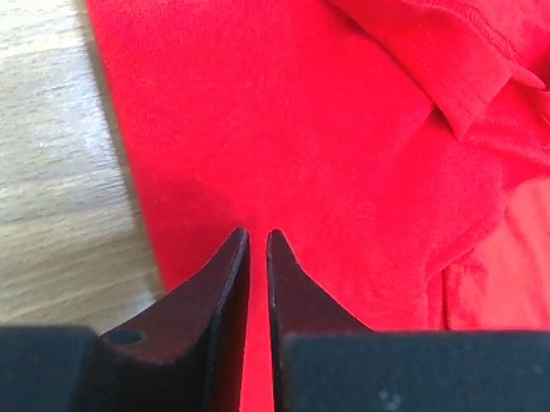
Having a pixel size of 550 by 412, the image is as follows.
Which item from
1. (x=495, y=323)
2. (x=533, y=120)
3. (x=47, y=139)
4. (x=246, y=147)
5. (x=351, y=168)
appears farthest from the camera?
(x=495, y=323)

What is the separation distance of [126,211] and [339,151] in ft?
0.26

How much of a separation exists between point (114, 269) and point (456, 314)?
0.15 metres

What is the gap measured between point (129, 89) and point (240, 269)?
75 mm

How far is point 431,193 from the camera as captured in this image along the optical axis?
0.695 feet

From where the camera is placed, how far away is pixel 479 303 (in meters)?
0.24

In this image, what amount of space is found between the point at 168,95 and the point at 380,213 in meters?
0.09

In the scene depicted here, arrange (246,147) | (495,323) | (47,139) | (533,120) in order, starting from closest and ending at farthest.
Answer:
(47,139), (246,147), (533,120), (495,323)

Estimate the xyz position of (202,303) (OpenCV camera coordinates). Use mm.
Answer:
(-13, 17, 92)

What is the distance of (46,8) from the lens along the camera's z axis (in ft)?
0.48

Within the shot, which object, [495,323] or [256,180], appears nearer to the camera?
[256,180]

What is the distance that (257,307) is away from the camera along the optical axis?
0.298 feet

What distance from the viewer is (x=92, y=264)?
0.533 feet

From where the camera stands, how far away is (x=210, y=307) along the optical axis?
0.09 m

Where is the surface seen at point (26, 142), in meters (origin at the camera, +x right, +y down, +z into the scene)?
(-0.073, -0.019, 0.149)

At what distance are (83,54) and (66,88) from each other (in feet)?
0.04

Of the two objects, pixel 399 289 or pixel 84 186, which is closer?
pixel 84 186

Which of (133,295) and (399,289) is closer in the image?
(133,295)

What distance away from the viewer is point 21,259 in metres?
0.15

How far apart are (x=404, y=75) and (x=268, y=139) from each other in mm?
65

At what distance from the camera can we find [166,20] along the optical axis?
0.16 metres

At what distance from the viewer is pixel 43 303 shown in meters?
0.16

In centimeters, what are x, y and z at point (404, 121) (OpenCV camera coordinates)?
(5.2, -3.4, 20.2)
